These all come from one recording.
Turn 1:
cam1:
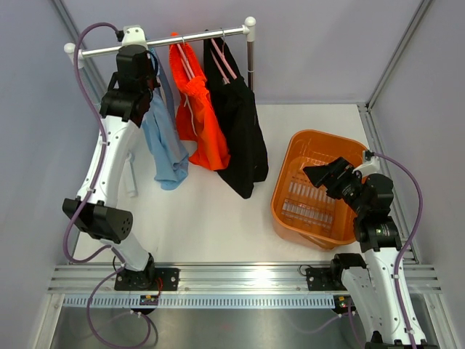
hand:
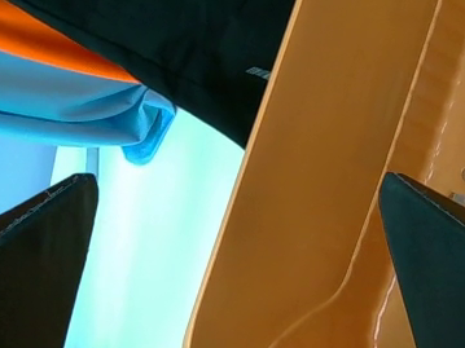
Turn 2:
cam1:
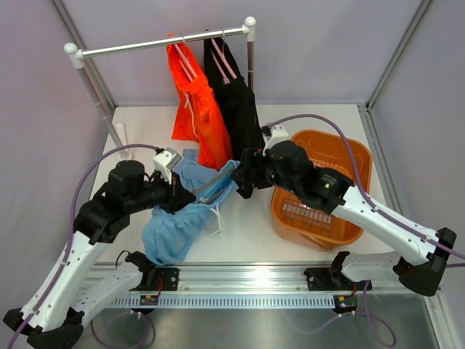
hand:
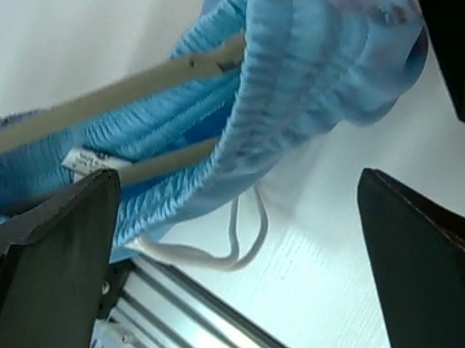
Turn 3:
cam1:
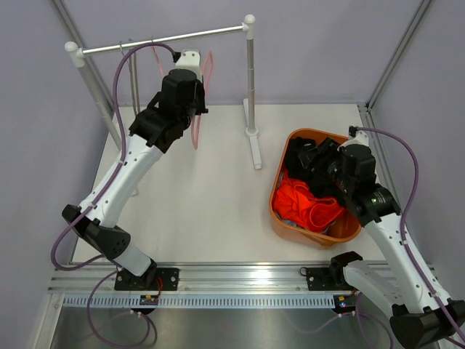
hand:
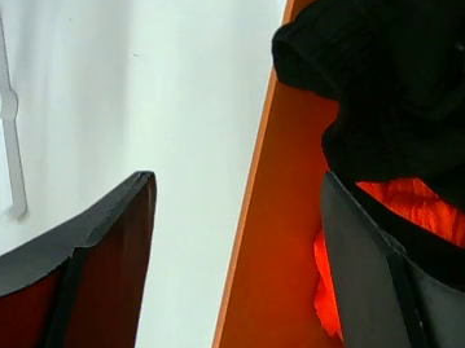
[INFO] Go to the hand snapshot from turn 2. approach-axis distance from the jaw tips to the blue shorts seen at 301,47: 46 millimeters.
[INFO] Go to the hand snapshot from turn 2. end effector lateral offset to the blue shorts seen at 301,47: Right by 22 millimeters.
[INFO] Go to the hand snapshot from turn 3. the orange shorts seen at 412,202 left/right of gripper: Right.
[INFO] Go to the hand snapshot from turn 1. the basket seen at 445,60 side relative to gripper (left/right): Right.
